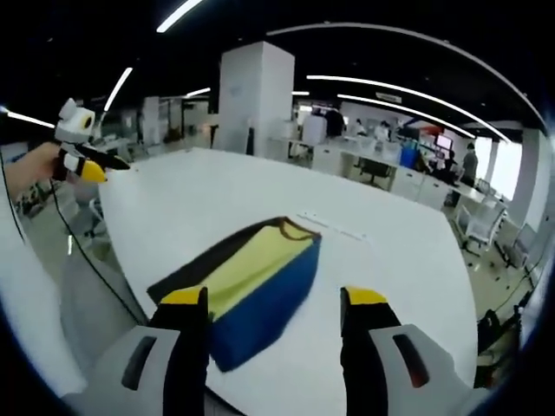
Query: In this picture, how far from the camera is the spot at pixel (280, 60)? Tell me briefly.
Result: Close to 2.61 m.
Query: The spot at pixel (337, 351): less than 0.1 m from camera?
Result: no
Query: What distance is the spot at pixel (197, 139) from the camera at? Tell me briefly.
Result: Roughly 5.79 m from the viewpoint.
Query: Which is further into the scene, the spot at pixel (185, 104) or the spot at pixel (287, 342)? Tell me briefly.
Result: The spot at pixel (185, 104) is the farther one.
Query: Report the depth value at the spot at pixel (330, 298). Tell me briefly.
Result: Looks like 0.36 m.
